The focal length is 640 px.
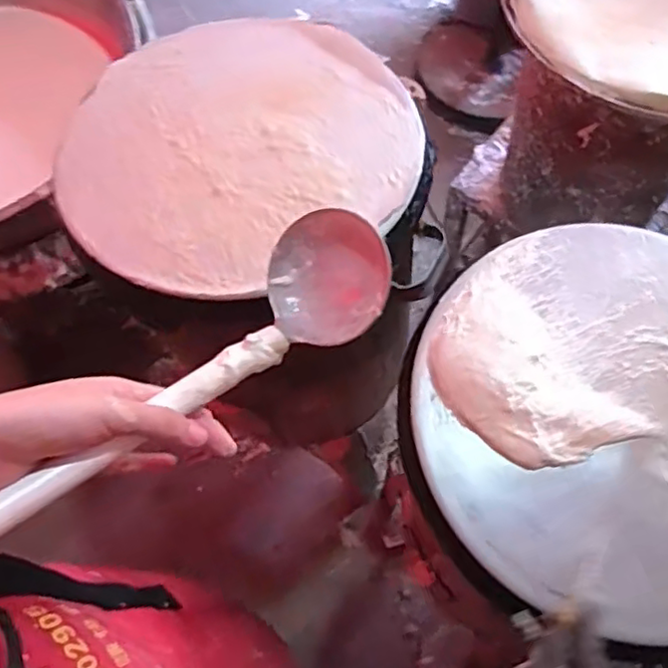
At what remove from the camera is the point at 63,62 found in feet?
3.615

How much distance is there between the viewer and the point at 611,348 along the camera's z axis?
0.563 m

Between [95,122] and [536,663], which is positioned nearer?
[536,663]

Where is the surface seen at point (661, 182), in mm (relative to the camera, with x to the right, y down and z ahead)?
(465, -214, 853)

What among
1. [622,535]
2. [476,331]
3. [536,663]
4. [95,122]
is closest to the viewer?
[536,663]

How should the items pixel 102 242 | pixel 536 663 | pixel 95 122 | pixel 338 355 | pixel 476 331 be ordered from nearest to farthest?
pixel 536 663
pixel 476 331
pixel 102 242
pixel 95 122
pixel 338 355

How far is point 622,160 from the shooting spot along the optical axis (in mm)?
819

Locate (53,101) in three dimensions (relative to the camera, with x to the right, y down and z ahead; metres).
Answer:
(-0.450, -0.383, 1.116)

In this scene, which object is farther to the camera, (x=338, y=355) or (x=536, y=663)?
(x=338, y=355)

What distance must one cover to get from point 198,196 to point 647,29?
0.562m

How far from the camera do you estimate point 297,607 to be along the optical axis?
3.976 feet

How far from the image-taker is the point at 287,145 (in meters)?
0.682

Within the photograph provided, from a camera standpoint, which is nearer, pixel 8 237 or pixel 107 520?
pixel 8 237

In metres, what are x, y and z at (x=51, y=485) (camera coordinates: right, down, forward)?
(-0.149, 0.081, 0.374)

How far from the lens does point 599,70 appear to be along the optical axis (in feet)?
2.310

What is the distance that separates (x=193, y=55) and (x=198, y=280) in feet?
0.999

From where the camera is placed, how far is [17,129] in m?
1.121

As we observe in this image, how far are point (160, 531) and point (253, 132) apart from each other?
91.5cm

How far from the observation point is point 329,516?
132.7 cm

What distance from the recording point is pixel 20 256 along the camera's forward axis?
0.968 meters

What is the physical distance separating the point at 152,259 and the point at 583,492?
44.7 cm

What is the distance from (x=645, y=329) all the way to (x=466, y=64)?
1.479m

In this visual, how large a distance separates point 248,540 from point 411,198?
2.911 feet
